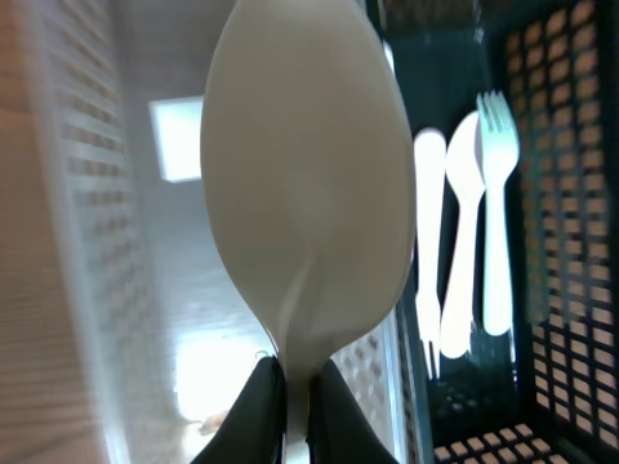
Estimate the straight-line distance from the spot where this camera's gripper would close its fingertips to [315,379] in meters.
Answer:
0.017

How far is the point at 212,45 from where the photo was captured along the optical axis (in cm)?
23.6

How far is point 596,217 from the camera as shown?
0.727 feet

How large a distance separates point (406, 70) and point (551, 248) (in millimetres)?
137

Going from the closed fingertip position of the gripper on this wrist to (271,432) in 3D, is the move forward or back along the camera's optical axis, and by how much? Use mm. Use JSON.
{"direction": "back", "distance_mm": 28}

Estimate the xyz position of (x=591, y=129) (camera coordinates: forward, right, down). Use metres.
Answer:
(0.213, 0.140, -0.051)

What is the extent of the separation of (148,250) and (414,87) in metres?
0.187

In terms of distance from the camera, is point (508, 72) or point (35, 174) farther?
point (508, 72)

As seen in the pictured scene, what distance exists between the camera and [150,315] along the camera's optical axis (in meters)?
0.245

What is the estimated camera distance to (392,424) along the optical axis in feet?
0.626

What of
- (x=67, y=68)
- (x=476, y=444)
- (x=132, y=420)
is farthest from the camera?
(x=476, y=444)

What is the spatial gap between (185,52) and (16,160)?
4.34 inches

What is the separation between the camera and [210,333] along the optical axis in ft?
0.833

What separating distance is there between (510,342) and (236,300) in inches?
7.41

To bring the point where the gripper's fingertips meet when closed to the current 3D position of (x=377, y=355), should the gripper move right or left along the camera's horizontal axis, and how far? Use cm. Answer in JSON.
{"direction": "right", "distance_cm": 3.5}

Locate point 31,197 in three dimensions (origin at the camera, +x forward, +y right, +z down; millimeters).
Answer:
(224, -154, -19)

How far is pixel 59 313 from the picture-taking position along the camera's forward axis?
0.234 metres

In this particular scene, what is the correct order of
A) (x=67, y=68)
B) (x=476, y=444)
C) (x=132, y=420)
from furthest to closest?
(x=476, y=444), (x=132, y=420), (x=67, y=68)

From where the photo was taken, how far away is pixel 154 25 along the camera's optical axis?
22.8 cm

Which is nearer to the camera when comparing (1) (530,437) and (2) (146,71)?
(2) (146,71)

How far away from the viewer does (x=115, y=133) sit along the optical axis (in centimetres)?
23.0

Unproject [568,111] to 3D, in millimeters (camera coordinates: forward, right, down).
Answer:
(223, 135, -63)

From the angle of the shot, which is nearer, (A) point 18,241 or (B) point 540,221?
(A) point 18,241

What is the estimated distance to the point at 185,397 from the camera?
255 millimetres

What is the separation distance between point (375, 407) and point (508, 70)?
20.6 centimetres

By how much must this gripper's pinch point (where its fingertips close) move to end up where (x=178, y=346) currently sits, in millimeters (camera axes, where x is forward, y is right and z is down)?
(156, -75, 35)
